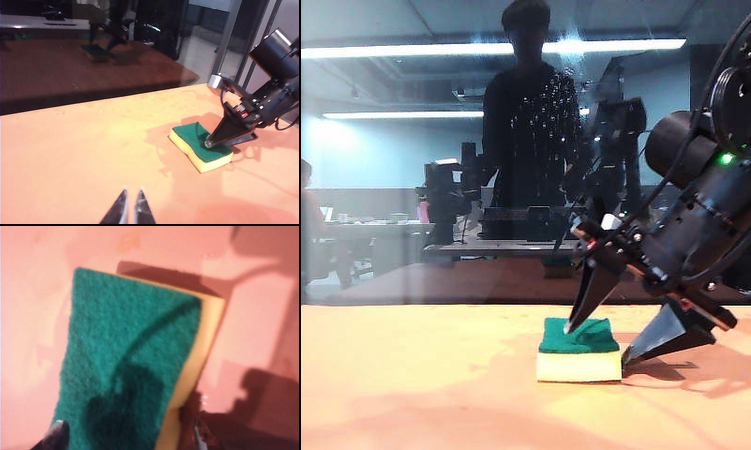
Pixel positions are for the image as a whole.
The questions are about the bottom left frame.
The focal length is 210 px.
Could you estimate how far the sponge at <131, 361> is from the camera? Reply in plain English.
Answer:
Somewhere near 9.3 cm.
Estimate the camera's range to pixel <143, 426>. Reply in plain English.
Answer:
The depth is 9.1 cm.
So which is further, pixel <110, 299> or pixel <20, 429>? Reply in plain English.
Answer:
Probably pixel <20, 429>.
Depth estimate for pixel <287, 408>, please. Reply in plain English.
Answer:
That's 8.6 cm.
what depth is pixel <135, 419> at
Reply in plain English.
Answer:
About 9.4 cm.
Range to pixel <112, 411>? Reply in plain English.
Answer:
It's about 10.1 cm away.
